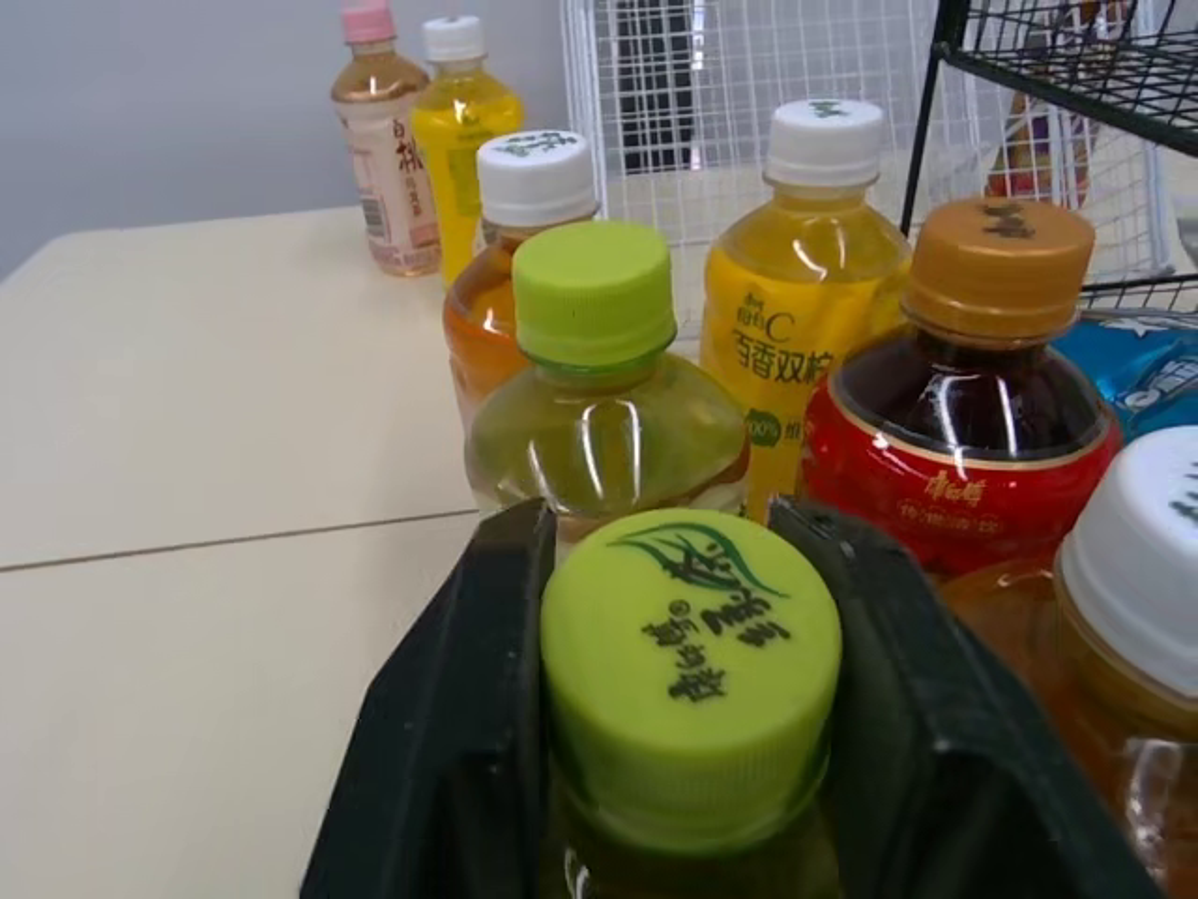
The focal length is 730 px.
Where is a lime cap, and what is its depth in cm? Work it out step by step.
Pixel: (592, 289)
Edge pixels: (516, 299), (671, 289)
Size in pixels = √((671 − 516)² + (299 − 289)²) = 155 px
Real size ≈ 2.7 cm
Depth = focal length × real size ÷ size in pixels = 730 × 2.7 ÷ 155 = 12.7 cm
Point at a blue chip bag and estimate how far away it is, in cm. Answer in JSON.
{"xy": [1137, 354], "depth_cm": 21.9}
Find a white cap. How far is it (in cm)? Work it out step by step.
Pixel: (826, 141)
Edge pixels: (770, 143), (880, 143)
Size in pixels = 880 − 770 = 110 px
Real size ≈ 2.8 cm
Depth = focal length × real size ÷ size in pixels = 730 × 2.8 ÷ 110 = 18.6 cm
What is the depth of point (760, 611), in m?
0.073
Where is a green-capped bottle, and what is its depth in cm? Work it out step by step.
Pixel: (693, 628)
Edge pixels: (553, 704), (830, 704)
Size in pixels = 830 − 553 = 277 px
Real size ≈ 2.5 cm
Depth = focal length × real size ÷ size in pixels = 730 × 2.5 ÷ 277 = 6.6 cm
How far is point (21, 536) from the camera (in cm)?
31.7
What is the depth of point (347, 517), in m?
0.314
